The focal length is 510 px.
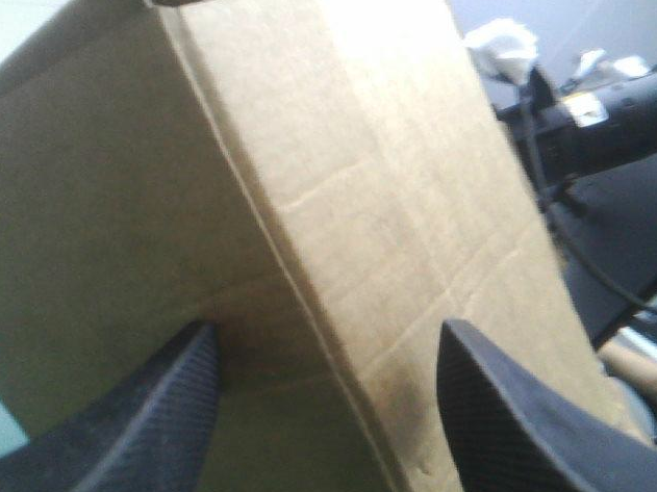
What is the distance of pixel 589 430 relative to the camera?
0.246 feet

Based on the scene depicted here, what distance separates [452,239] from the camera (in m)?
0.165

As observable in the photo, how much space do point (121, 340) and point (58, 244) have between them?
28mm

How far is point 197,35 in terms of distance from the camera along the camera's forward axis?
96 mm

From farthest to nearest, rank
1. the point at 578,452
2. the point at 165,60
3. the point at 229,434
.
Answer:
the point at 229,434 → the point at 165,60 → the point at 578,452

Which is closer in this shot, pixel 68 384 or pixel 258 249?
pixel 258 249

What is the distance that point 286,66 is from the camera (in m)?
0.116

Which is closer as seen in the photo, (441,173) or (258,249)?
(258,249)

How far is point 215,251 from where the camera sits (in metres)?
0.109

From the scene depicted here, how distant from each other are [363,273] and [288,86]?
0.153 ft

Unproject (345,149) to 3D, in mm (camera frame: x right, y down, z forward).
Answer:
(4, -24, 128)

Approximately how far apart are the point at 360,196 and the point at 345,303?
2.9 centimetres

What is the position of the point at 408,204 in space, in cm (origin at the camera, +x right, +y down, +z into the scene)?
(2.3, -1.2, 14.7)

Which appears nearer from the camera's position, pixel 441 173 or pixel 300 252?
pixel 300 252

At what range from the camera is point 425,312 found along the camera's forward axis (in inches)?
5.55

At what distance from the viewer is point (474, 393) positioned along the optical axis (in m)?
0.097

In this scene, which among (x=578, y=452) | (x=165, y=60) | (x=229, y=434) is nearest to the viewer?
(x=578, y=452)

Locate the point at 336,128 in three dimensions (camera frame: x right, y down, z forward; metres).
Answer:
(0.002, -0.029, 0.127)

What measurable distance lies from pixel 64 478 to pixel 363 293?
0.236ft

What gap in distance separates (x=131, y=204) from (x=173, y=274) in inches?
0.70

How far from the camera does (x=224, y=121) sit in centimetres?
9.8

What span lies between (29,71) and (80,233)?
0.121ft

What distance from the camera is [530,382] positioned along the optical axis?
0.090 m
